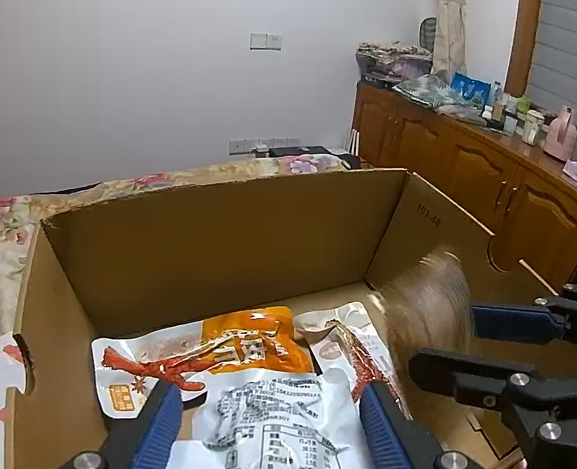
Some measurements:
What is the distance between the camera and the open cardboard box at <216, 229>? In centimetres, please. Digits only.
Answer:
27.5
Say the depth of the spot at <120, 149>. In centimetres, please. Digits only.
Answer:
177.6
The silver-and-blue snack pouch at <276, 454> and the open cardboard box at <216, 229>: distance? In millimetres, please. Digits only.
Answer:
202
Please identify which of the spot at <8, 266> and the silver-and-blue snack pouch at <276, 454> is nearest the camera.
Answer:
silver-and-blue snack pouch at <276, 454>
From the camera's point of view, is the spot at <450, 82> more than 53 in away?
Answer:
Yep.
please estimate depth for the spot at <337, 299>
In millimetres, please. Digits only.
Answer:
349
